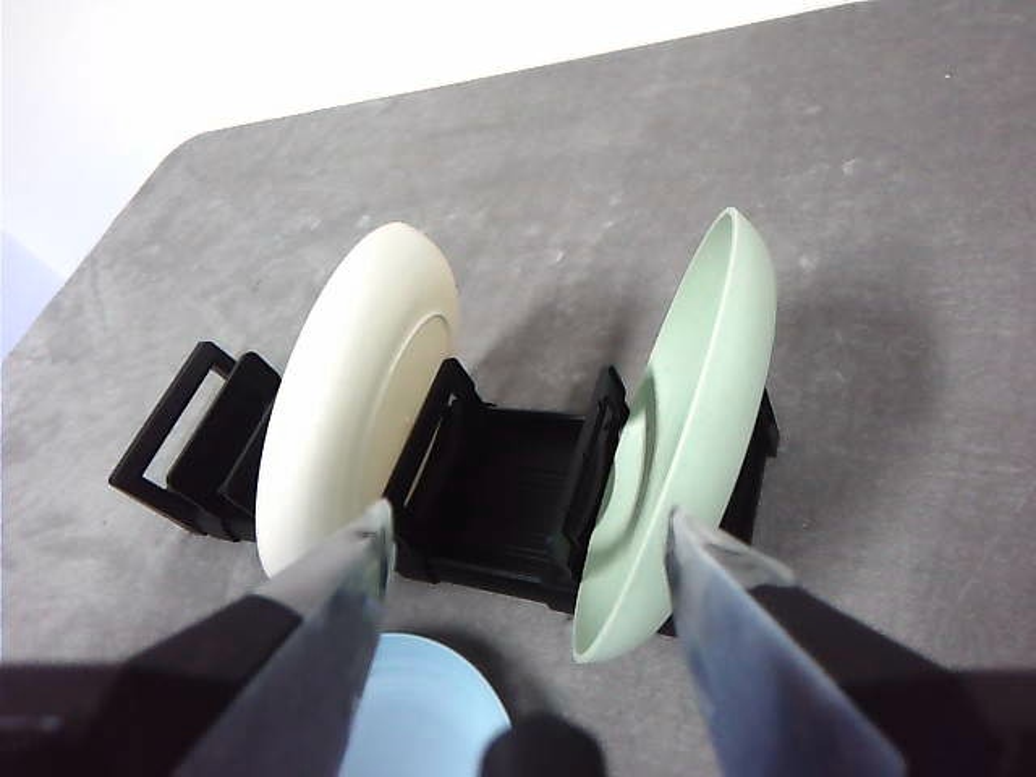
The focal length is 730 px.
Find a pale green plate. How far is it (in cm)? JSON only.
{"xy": [688, 436], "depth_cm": 21.9}
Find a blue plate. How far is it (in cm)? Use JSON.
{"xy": [423, 713], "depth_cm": 38.3}
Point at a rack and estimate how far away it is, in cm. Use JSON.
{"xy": [484, 484], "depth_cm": 45.1}
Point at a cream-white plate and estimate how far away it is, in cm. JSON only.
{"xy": [350, 411], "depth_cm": 31.1}
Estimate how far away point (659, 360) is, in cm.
40.2
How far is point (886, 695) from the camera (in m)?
0.068
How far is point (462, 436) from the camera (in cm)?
45.6
